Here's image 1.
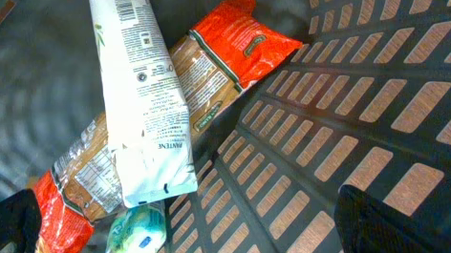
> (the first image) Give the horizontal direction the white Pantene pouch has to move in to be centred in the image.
Right
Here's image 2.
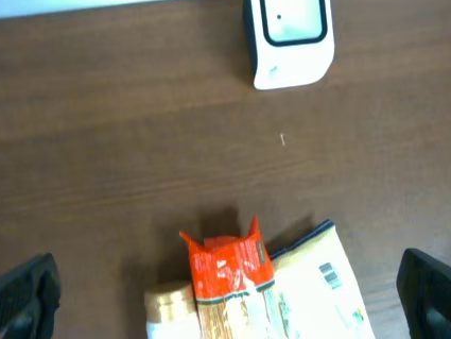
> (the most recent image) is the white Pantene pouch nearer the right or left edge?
Right
